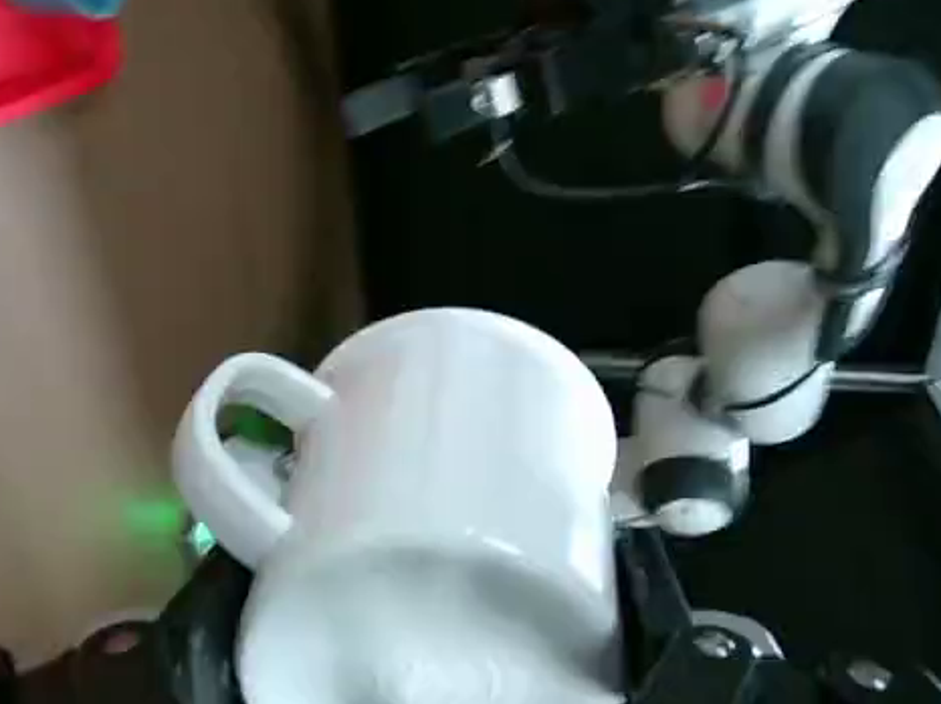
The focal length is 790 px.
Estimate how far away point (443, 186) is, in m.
1.511
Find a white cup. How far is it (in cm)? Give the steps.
Pixel: (431, 616)
Endpoints: (226, 547), (610, 538)
Apparent size = √((610 - 226)² + (547 - 538)²) = 384 px
Real size ≈ 6.7 cm
Distance = focal length · real size / apparent size = 790 · 6.7 / 384 = 13.8 cm
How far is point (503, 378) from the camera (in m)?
0.162
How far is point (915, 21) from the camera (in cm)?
127.4
